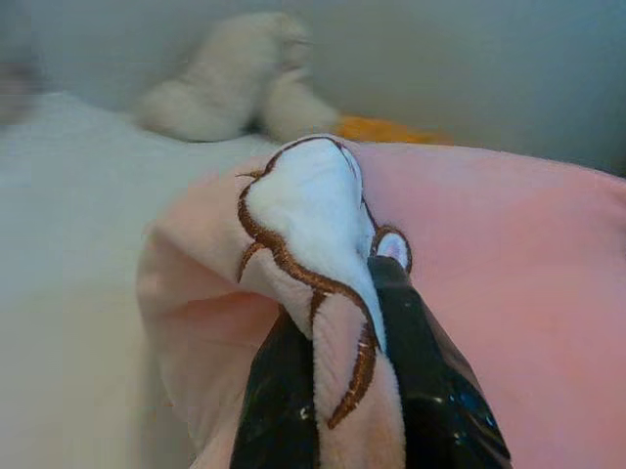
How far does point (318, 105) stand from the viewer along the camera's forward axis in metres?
0.952

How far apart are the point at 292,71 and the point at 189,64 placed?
9.40 inches

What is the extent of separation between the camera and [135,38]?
92.7 cm

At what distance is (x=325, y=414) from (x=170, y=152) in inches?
32.25

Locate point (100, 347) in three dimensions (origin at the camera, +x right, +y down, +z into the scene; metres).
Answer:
(-0.193, 0.099, 0.359)

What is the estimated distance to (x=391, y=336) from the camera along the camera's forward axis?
6.2 centimetres

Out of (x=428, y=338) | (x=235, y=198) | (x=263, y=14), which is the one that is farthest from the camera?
(x=263, y=14)

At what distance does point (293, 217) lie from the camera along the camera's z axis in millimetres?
71

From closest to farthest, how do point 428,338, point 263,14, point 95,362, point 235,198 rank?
1. point 428,338
2. point 235,198
3. point 95,362
4. point 263,14

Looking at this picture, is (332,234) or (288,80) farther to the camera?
(288,80)

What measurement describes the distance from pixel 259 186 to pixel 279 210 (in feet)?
0.039

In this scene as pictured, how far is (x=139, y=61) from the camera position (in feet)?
3.128

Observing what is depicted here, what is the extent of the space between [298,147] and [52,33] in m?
1.061

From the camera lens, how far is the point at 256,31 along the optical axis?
87.8 centimetres

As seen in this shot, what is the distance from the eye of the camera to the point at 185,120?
853 millimetres

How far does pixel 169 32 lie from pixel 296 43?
1.000 ft

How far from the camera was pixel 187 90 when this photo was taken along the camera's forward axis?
0.872 metres

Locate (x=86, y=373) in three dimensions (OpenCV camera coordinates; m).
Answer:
(-0.191, 0.114, 0.333)

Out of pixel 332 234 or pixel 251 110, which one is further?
pixel 251 110

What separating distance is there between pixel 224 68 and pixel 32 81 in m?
0.442

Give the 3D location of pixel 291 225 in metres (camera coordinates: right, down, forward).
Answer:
(-0.004, -0.002, 0.069)

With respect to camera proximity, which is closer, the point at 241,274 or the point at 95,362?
the point at 241,274

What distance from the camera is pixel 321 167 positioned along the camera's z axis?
9.4 cm
